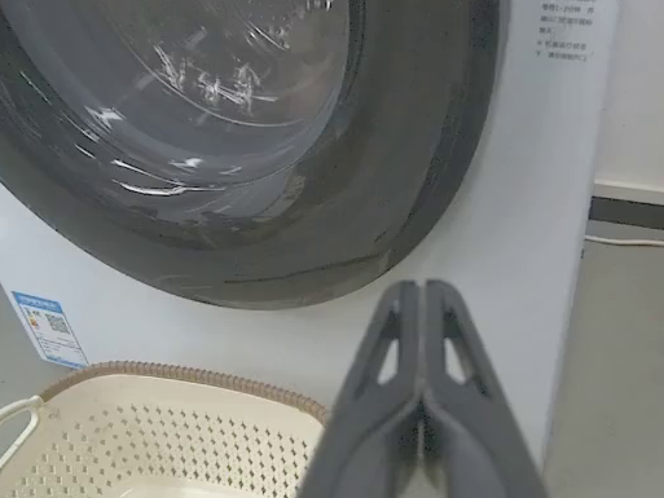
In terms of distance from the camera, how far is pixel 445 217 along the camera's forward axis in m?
0.466

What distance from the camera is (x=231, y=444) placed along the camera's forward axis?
0.618m

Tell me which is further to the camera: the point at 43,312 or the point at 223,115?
the point at 43,312

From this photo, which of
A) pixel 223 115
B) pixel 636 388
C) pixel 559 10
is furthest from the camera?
pixel 636 388

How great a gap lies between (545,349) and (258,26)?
328 mm

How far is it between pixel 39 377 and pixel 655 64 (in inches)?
35.10

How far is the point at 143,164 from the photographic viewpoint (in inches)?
21.93

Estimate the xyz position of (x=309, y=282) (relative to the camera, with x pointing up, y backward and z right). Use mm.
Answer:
(-25, -488, -14)

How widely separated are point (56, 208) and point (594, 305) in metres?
0.644

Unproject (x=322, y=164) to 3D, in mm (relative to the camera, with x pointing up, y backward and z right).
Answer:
(55, -429, -3)

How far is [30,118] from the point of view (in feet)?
1.843

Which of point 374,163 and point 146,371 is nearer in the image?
point 374,163

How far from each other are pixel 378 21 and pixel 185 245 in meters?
0.244

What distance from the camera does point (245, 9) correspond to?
0.486 metres

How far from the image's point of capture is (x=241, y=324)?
0.619m

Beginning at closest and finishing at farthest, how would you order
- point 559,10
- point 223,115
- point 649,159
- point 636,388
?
point 559,10 < point 223,115 < point 636,388 < point 649,159

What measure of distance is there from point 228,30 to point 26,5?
0.177 meters

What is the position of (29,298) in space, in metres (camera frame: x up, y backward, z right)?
(-0.056, -0.749, -0.332)

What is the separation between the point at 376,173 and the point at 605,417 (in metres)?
0.455

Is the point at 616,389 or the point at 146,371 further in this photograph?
the point at 616,389

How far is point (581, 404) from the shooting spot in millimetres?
695

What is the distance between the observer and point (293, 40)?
1.570ft

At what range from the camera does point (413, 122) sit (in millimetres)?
379
